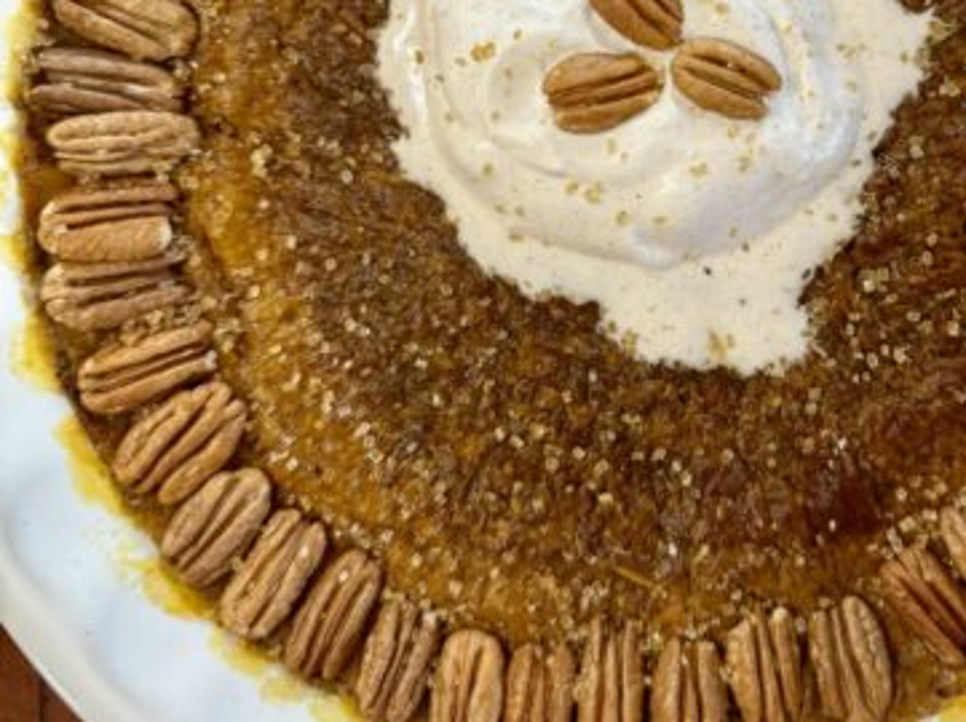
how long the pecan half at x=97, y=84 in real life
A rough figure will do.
Best guess, 0.03 meters.
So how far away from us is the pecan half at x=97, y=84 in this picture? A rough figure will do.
The camera is 0.47 meters from the pecan half at x=97, y=84.
